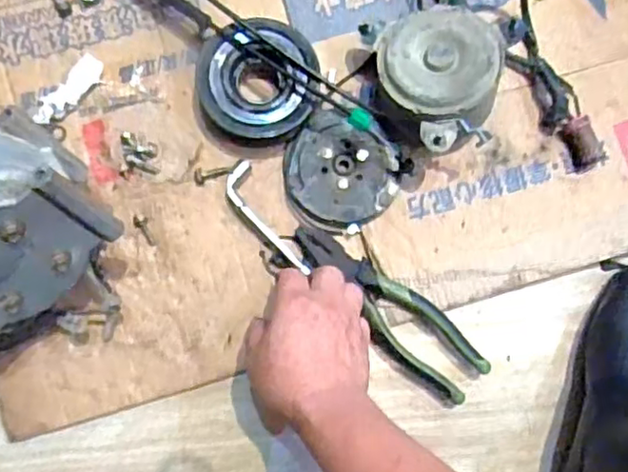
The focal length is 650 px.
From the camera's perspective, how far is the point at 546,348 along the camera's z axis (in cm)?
58.2

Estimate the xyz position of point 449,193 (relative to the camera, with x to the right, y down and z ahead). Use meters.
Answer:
(0.121, -0.038, 0.580)

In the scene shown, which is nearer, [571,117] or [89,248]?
[89,248]

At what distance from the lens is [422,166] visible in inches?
22.79

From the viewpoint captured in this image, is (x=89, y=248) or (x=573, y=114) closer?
(x=89, y=248)

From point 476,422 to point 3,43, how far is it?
0.539m

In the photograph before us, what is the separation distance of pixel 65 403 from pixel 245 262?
190 millimetres

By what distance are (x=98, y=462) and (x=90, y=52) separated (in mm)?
362

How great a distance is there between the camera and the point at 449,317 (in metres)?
0.574

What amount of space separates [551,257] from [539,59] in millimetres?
178

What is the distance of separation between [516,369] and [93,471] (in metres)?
0.377

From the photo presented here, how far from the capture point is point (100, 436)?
0.557 m

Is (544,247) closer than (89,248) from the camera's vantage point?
No

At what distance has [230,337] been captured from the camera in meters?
0.559

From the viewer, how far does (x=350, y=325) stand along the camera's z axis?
1.570 feet

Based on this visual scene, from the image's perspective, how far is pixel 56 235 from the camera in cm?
45.9

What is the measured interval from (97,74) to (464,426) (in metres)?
0.451

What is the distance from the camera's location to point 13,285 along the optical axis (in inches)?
18.29

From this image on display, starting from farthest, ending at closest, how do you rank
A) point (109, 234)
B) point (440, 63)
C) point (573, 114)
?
point (573, 114), point (440, 63), point (109, 234)

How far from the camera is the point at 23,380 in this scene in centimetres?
54.3

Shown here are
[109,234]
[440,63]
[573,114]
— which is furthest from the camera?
[573,114]

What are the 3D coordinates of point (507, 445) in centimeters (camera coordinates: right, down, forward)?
(17.0, 18.4, 56.9)

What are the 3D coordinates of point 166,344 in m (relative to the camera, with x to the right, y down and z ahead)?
(-0.126, 0.093, 0.554)
